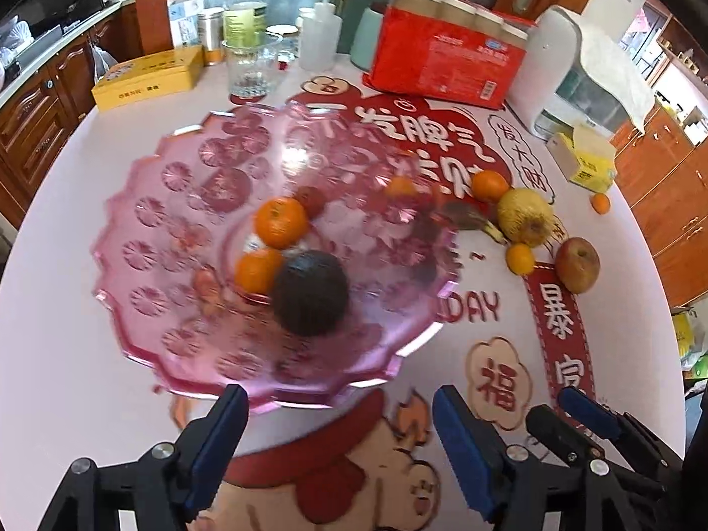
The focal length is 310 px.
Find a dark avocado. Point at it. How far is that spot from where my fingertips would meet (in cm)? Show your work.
Where the fingertips would meet: at (336, 391), depth ≈ 13.1 cm
Dark avocado: at (312, 285), depth ≈ 18.9 cm
Forward = object depth − fingertip depth = 18.9 − 13.1 = 5.8 cm
Right of the fingertips ≈ -1.5 cm
Down from the fingertips ≈ -5.0 cm
Distance = √(forward² + right² + down²) = √(5.8² + (-1.5)² + (-5.0)²) = 7.8 cm
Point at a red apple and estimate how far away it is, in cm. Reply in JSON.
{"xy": [577, 263], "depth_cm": 27.8}
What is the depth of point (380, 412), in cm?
23.6
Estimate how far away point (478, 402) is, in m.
0.250
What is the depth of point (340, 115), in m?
0.257
